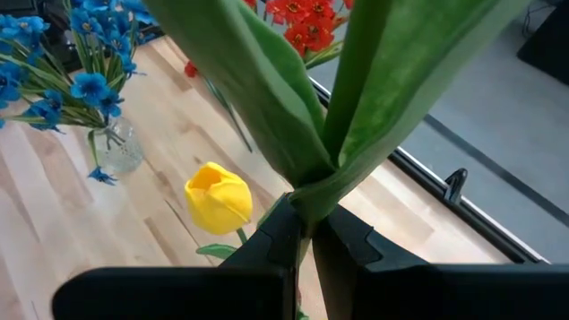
Question: camera to the point at (151,260) distance pls
Answer: Roughly 17 inches.

Question: Need depth of the point at (277,208) from the camera.
Answer: Roughly 4 inches.

Question: For this image, determine the depth of the point at (176,106).
Answer: Roughly 24 inches.

Question: What's the camera depth reading for the point at (100,202)?
Answer: Roughly 19 inches.

Question: Between the point at (530,174) and the point at (271,228), which is at greater depth?
Answer: The point at (530,174).

Question: How far from the camera would you say the point at (355,221) is?
Answer: Roughly 3 inches.

Question: Estimate the true distance between the point at (530,174) and the point at (176,106).
Answer: Roughly 73 inches.

Question: So how far is the point at (151,260) from the point at (100,202)?
Answer: Roughly 5 inches.

